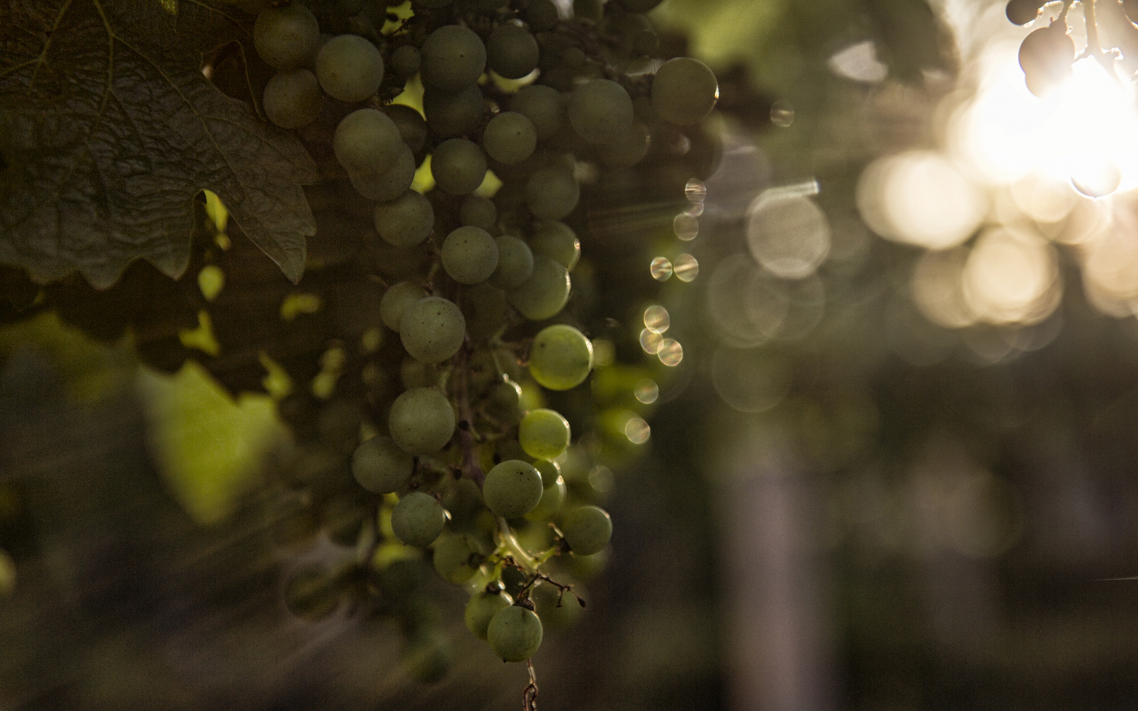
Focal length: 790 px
Prompt: What's the distance to the green grape @ (366, 141) from the camera position? Use centimeters. A rough figure will do. Format: JSON
Response: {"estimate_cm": 16}

Prompt: How far does the camera sit from the single green grape @ (350, 67)? Use centimeters. A rough figure will do. Format: JSON
Response: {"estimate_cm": 16}

Prompt: If I'm looking through this camera, how far away is the spot at (464, 505)? Use centimeters. A rough figure will do. Format: JSON
Response: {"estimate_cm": 19}

Prompt: Depth estimate for the spot at (157, 316), please. Use centimeters. A rough figure will do. Format: JSON
Response: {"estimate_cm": 20}

Prompt: Is the gap between the camera and the spot at (291, 92) smaller than 30 cm? Format: JSON
Response: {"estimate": true}

Prompt: Can you tell how far the spot at (14, 57) is from the camera? Use centimeters. A rough figure will do. Format: JSON
Response: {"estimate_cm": 15}

